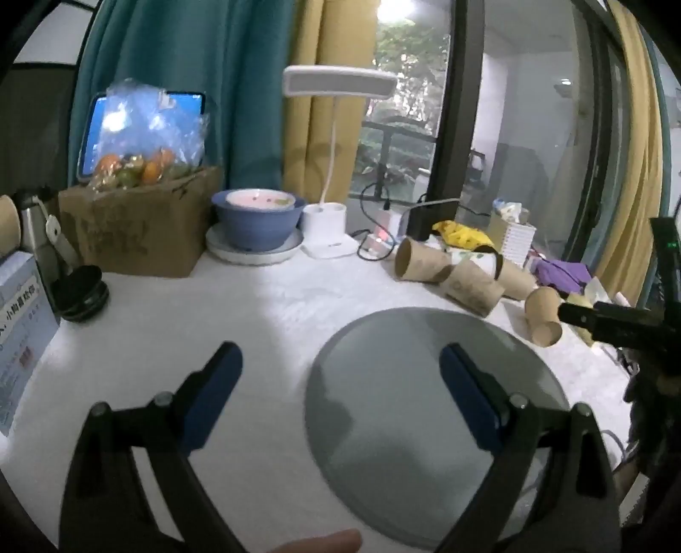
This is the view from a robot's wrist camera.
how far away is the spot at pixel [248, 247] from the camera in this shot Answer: Depth: 41.5 centimeters.
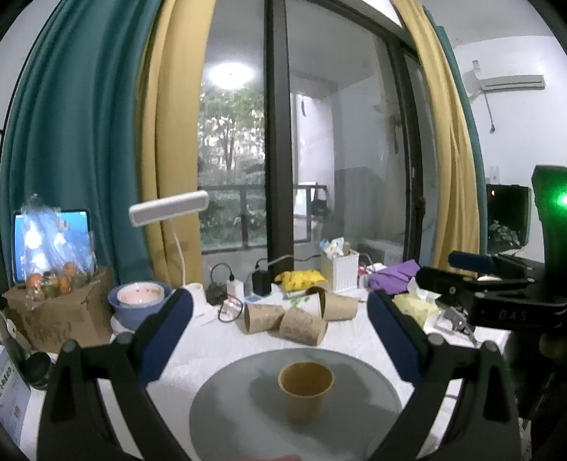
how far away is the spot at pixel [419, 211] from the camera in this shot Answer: Depth: 109.9 centimeters.
